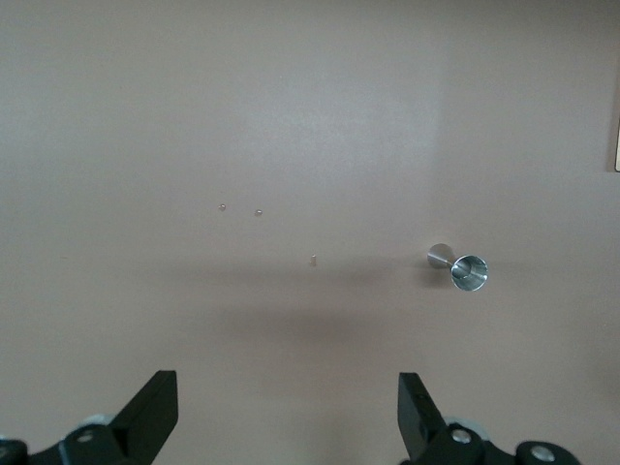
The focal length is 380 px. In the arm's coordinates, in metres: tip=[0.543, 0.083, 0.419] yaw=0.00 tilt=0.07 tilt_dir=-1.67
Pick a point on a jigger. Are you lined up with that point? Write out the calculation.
Jigger: at (468, 270)
Spot straight below the gripper: (308, 233)
Gap right in the picture: about 0.222 m
Gap up in the picture: about -0.045 m
Picture right, in the arm's axes = (cos(yaw), sin(yaw)) = (cos(0.00), sin(0.00)) = (1.000, 0.000)
Picture up, in the arm's axes = (-sin(yaw), cos(yaw)) = (0.000, 1.000)
Move = gap right * picture right + gap up * picture up = 0.222 * (1.000, 0.000) + (-0.045) * (0.000, 1.000) = (0.222, -0.045) m
Goal = tip + move = (0.543, 0.083) + (0.222, -0.045) = (0.765, 0.038) m
Distance to move = sqrt(0.222^2 + (-0.045)^2) = 0.227 m
Lined up (within 0.02 m)? 0.227 >= 0.02, so no
